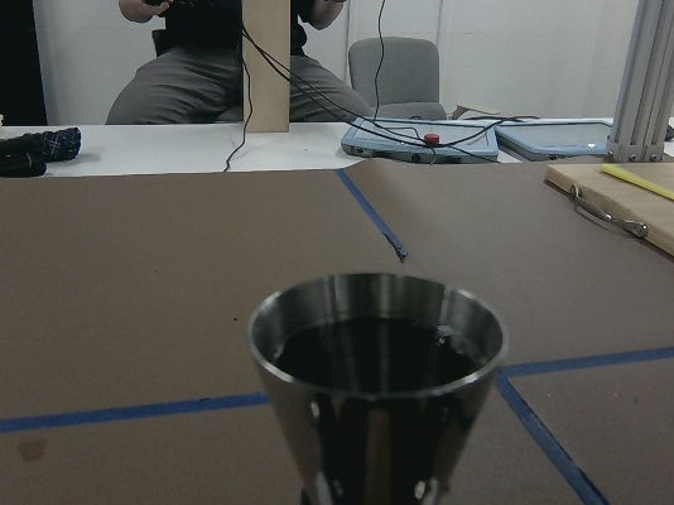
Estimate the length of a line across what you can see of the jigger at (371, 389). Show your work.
Actual size: about 3.7 cm
Edge pixels: (265, 389), (486, 389)
Size in the image = 486 - 265 = 221 px
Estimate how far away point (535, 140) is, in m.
1.178
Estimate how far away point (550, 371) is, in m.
0.346
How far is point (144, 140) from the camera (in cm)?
119.6
